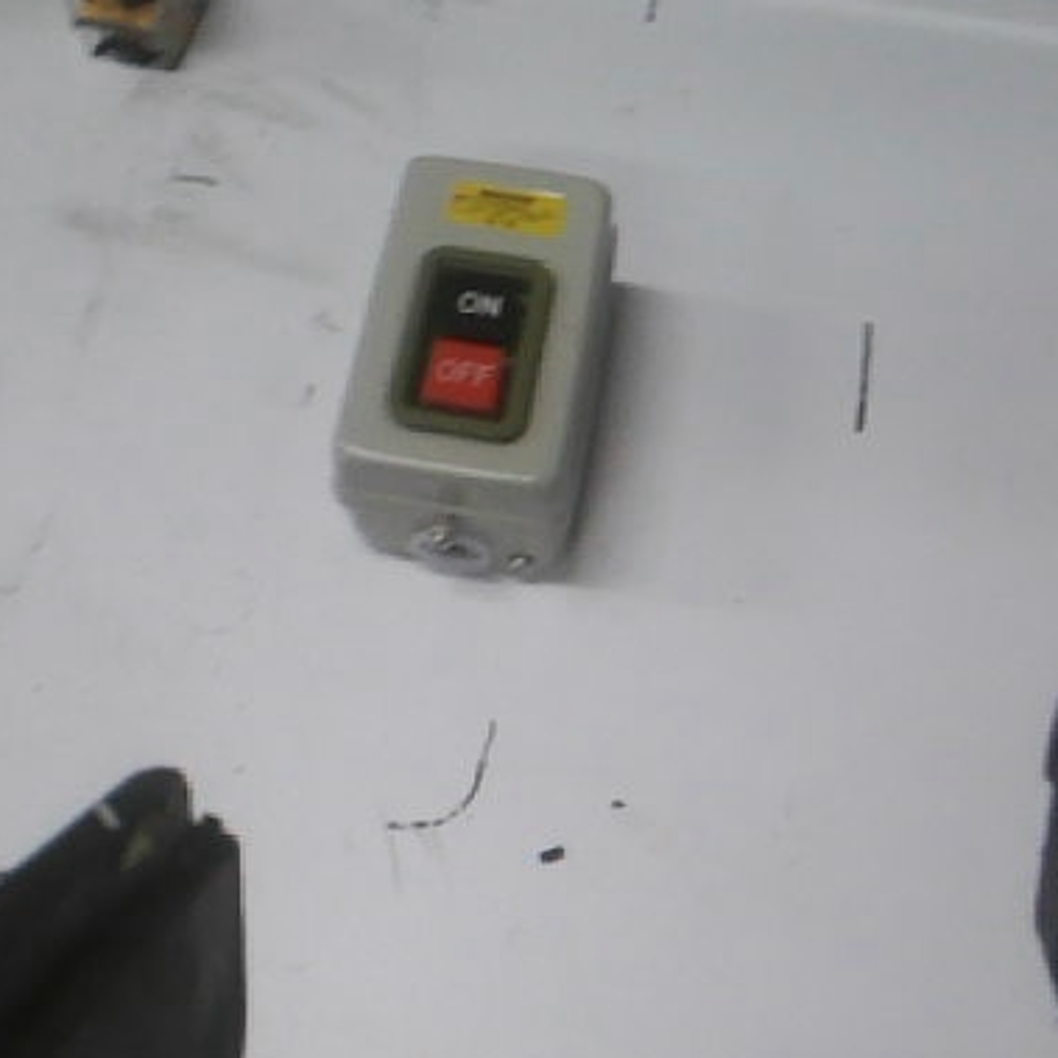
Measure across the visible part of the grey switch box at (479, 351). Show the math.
True span ≈ 10.5 cm
Edges: (439, 567), (514, 169)
Apparent span = sqrt((514 - 439)^2 + (567 - 169)^2) = 405 px
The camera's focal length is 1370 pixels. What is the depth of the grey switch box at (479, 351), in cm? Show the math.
Depth = focal length * true span / apparent span = 1370 * 10.5 / 405 = 35.5 cm
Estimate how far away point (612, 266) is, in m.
0.38
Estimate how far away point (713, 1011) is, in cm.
31.1
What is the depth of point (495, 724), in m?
0.34
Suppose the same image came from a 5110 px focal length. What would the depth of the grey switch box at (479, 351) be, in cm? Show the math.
Depth = focal length * true span / apparent span = 5110 * 10.5 / 405 = 132.5 cm
